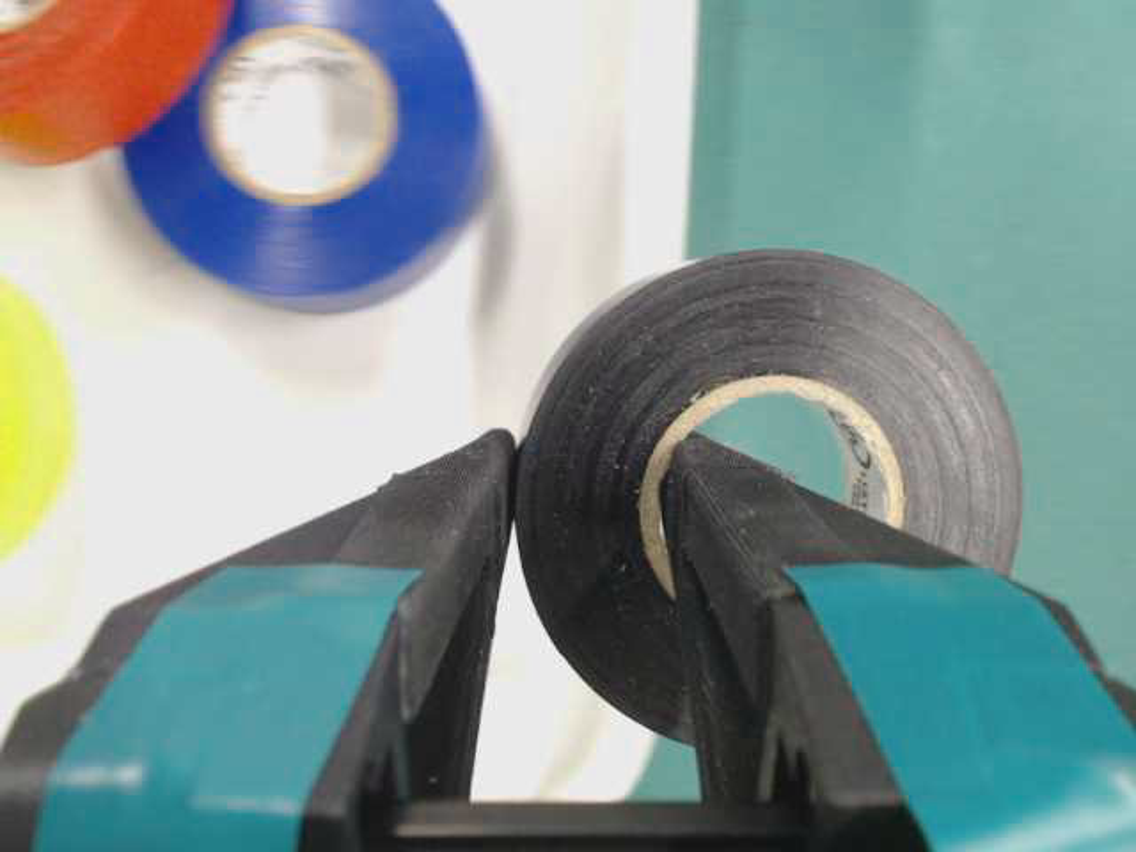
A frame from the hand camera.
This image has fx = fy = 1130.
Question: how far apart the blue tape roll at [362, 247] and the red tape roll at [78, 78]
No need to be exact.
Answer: roughly 59 millimeters

